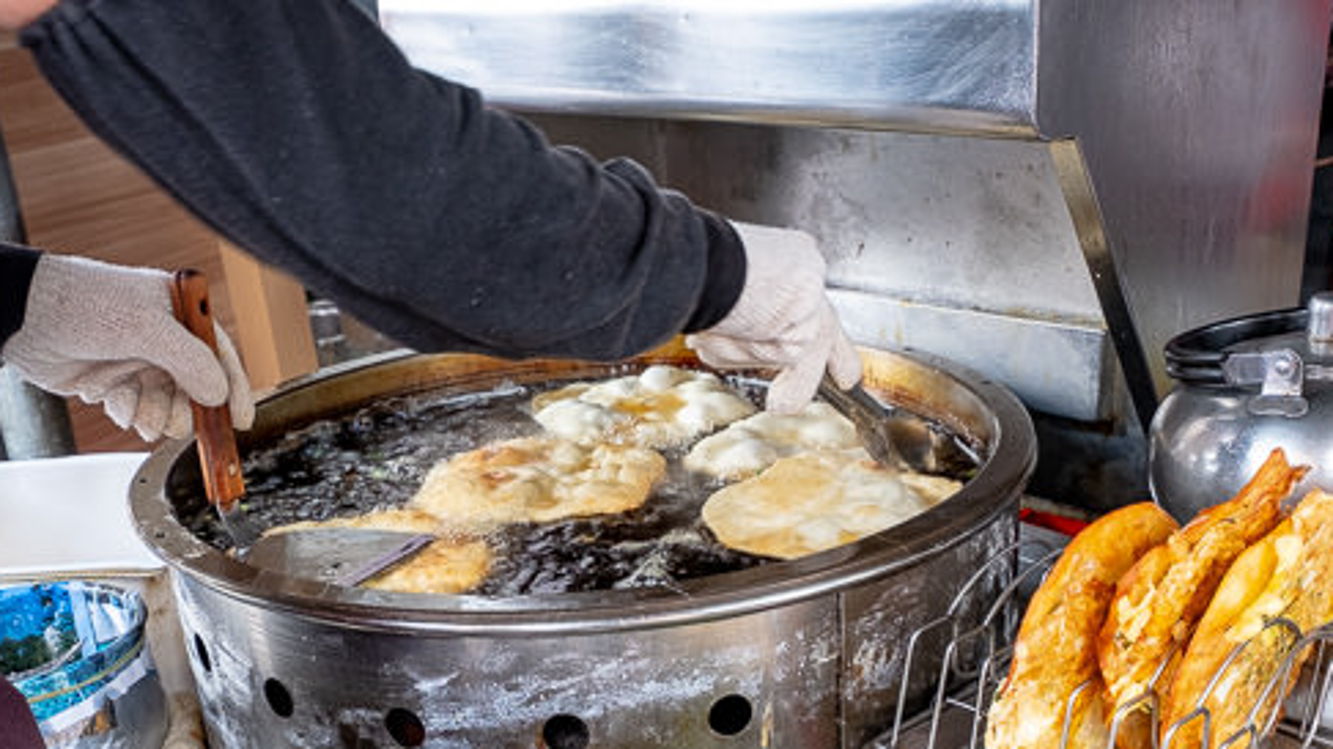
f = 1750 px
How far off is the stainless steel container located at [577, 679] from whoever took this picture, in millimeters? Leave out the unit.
972

